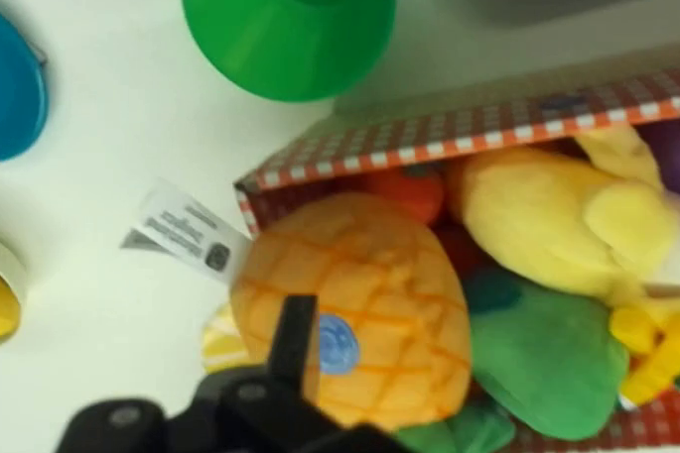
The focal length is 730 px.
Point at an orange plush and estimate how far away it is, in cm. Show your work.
Location: (347, 252)
Opposite edges: (261, 234), (467, 388)
Size in the image = sqrt((467 - 261)^2 + (388 - 234)^2) = 257 px
Physical size ≈ 9.7 cm
Distance = focal length * physical size / size in the image = 730 * 9.7 / 257 = 27.6 cm
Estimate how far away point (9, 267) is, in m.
0.42
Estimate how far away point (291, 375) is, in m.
0.12
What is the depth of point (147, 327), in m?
0.47
